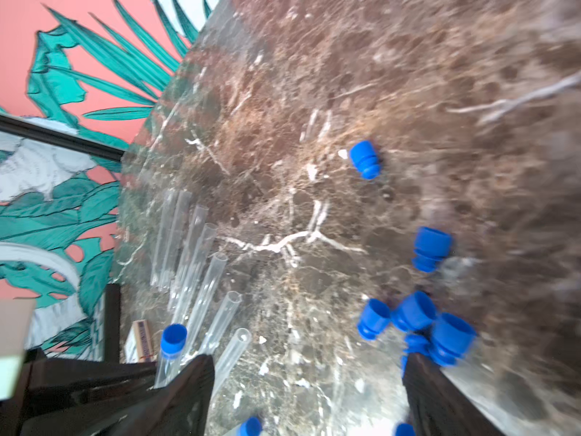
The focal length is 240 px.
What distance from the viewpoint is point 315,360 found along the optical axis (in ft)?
0.573

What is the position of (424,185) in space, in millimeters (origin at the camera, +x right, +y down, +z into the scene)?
(77, -17, 137)

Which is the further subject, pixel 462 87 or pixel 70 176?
pixel 70 176

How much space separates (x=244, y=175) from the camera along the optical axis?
273mm

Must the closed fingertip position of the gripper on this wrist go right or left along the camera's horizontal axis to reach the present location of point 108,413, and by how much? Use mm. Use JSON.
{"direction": "left", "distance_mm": 119}

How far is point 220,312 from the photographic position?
27.1cm

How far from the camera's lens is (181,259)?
1.181ft

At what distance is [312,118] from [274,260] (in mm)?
119

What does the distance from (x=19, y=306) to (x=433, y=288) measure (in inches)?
7.88

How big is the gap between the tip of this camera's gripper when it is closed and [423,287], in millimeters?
78

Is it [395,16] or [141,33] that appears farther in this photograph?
[141,33]

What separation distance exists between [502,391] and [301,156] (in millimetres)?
184

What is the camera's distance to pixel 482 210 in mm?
115

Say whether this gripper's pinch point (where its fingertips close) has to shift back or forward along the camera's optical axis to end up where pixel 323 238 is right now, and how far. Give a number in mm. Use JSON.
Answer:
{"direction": "forward", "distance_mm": 90}

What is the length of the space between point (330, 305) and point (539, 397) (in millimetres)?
109

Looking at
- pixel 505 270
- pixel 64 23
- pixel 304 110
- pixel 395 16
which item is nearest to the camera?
pixel 505 270

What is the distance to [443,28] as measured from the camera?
0.140 m

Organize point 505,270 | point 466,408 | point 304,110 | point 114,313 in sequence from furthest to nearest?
point 114,313
point 304,110
point 505,270
point 466,408

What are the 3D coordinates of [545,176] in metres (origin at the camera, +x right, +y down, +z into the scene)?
(0.112, -0.017, 0.100)

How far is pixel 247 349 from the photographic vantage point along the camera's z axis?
23.1 centimetres

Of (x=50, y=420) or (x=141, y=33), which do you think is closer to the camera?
(x=50, y=420)

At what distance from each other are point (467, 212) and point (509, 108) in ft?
0.162

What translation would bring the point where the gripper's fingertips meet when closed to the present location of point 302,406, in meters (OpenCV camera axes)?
(0.003, 0.076, 0.082)

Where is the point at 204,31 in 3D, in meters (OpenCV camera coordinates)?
(-0.137, -0.282, 0.412)

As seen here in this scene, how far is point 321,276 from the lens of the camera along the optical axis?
0.593 ft

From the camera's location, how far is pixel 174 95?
0.481 meters

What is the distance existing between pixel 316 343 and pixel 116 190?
81.7cm
